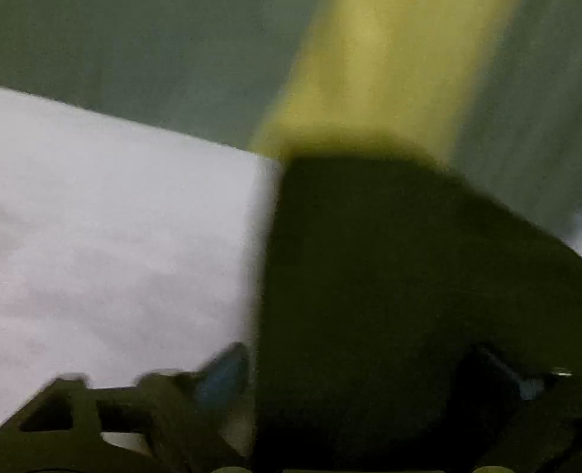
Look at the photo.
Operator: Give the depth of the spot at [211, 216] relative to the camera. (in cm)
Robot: Looks like 29 cm.
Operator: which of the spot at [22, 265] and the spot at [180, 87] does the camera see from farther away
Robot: The spot at [180, 87] is farther.
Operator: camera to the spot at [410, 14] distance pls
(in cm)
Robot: The camera is 72 cm from the spot at [410, 14].
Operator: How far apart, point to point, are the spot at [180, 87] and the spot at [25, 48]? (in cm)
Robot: Estimated: 45 cm.
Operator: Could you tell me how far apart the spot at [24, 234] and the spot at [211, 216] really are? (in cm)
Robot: Straight line: 13 cm.
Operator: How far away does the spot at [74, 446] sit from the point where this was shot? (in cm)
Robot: Approximately 7 cm.
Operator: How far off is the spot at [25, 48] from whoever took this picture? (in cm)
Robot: It's 87 cm away.
